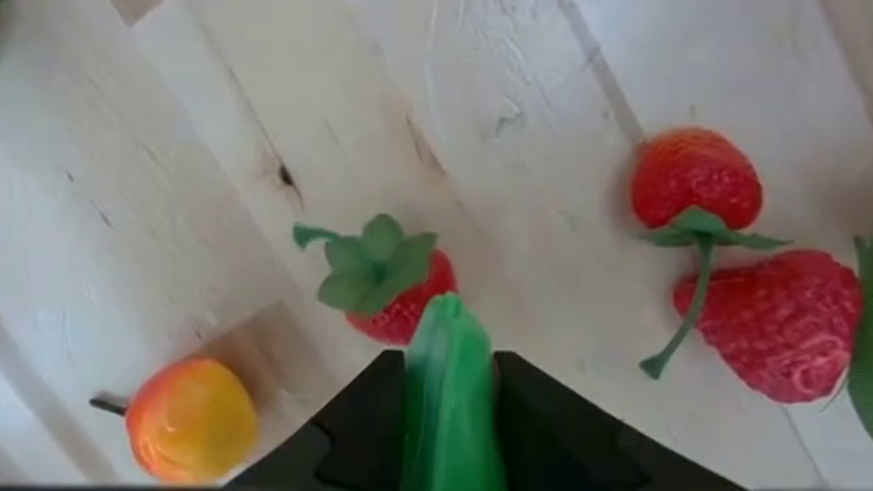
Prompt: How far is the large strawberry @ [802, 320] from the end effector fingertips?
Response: 70 mm

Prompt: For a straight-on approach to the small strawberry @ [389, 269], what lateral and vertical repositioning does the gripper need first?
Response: 12 mm to the left and 14 mm up

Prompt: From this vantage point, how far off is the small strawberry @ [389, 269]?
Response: 124 mm

